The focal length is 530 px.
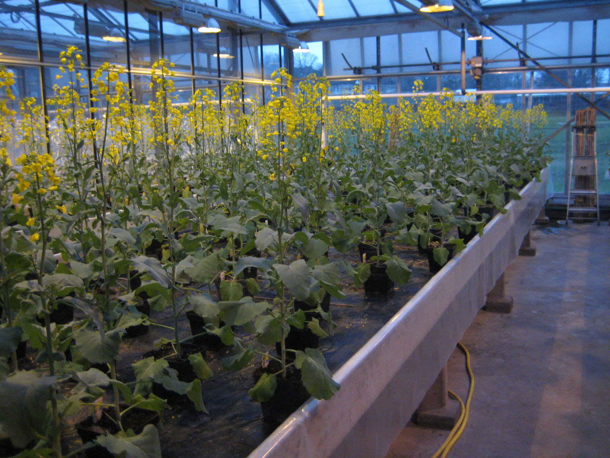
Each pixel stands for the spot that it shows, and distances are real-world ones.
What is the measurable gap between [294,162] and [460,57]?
31.4 ft

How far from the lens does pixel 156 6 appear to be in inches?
368

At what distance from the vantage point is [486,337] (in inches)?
224

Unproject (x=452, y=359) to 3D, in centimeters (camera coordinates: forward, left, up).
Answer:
(529, -147, -130)

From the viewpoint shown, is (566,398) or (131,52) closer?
(566,398)

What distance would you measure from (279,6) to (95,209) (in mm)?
12864

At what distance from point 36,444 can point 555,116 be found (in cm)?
1317

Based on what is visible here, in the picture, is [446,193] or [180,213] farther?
[446,193]

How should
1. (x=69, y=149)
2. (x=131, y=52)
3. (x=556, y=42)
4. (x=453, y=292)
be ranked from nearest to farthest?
(x=69, y=149), (x=453, y=292), (x=131, y=52), (x=556, y=42)

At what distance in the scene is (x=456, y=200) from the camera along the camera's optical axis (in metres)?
4.68

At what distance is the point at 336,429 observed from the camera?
1936 mm

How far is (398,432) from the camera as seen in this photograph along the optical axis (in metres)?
2.57

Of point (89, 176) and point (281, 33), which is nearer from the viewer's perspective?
point (89, 176)

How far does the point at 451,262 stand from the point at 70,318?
2371mm

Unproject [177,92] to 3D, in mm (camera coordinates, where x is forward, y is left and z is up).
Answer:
(10641, 2551, 2728)

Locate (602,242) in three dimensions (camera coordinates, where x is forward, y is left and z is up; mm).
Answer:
(9492, -5322, -243)

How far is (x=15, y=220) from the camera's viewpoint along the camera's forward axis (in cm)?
223

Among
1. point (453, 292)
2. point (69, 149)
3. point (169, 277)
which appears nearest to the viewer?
point (169, 277)

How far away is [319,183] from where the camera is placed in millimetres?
3547

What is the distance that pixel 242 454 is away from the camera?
1.74 meters

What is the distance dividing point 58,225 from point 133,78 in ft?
23.2

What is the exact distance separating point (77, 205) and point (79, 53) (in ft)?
3.26

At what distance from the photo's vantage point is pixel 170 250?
2260 mm
